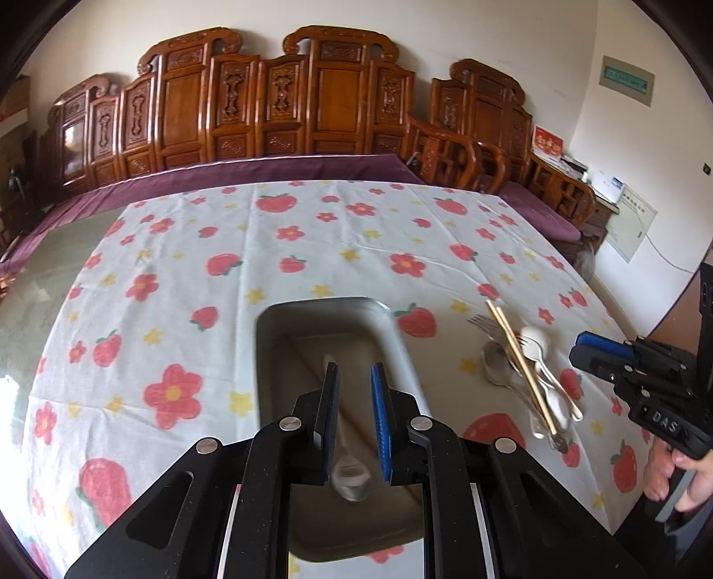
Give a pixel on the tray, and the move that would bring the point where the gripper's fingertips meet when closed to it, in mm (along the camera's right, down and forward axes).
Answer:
(268,339), offset (-82, -1, 117)

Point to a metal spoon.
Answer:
(343, 450)

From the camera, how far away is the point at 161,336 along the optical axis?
9.93 inches

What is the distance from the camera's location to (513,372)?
281mm

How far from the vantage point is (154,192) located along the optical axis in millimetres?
733

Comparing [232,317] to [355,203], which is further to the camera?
[355,203]

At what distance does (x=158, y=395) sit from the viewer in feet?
0.680

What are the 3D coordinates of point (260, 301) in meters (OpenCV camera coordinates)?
(-0.112, -0.002, 0.309)

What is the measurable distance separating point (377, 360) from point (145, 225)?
494 millimetres

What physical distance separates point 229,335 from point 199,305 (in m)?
0.065

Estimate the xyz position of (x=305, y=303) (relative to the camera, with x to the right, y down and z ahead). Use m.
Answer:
(-0.046, 0.001, 0.246)

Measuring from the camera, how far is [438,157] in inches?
34.36

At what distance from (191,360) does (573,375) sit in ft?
1.564

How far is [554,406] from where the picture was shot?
0.765ft

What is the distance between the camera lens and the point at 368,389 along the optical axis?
250 mm

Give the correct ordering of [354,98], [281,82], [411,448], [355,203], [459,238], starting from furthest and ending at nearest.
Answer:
[354,98] → [281,82] → [355,203] → [459,238] → [411,448]

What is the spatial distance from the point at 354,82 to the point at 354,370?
1.225 m

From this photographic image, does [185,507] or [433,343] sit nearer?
[185,507]

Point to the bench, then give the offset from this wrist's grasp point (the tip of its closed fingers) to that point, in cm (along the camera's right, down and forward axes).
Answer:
(342, 168), offset (-5.3, -54.4, 81.4)

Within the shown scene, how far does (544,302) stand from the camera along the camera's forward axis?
1.253 feet
